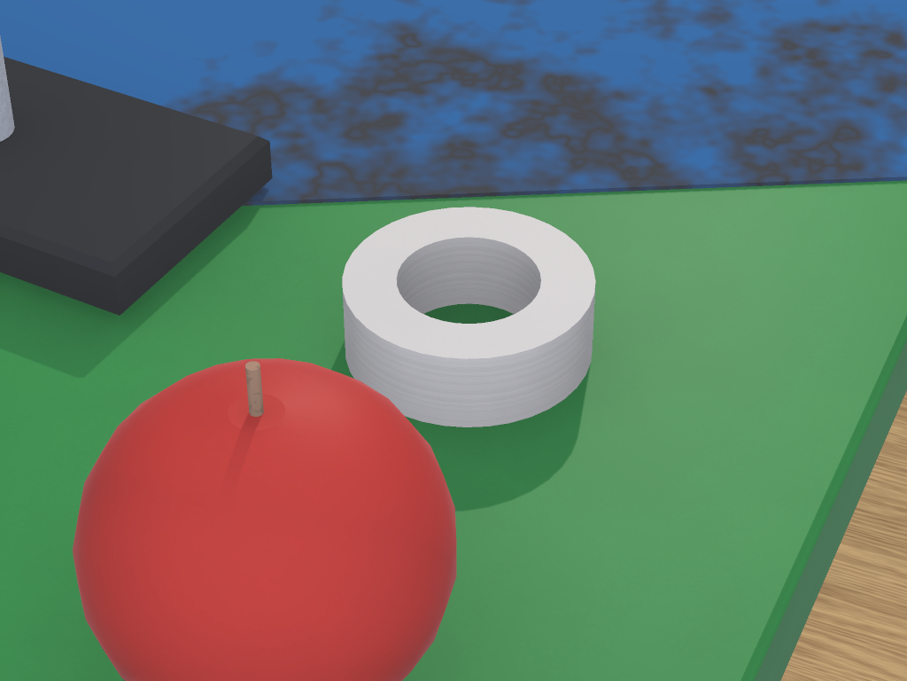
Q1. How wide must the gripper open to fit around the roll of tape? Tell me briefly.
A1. The real width of the roll of tape is roughly 2.1 inches.

